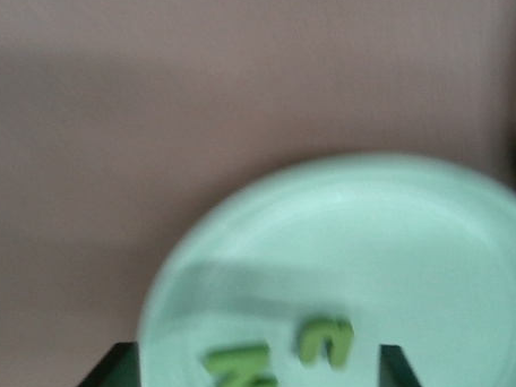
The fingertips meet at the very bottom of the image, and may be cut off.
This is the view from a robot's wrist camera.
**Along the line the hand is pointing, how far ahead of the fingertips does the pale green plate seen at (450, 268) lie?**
3.7 cm.

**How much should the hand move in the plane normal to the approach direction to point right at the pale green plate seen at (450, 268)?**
8.5 cm right and 3.1 cm up.

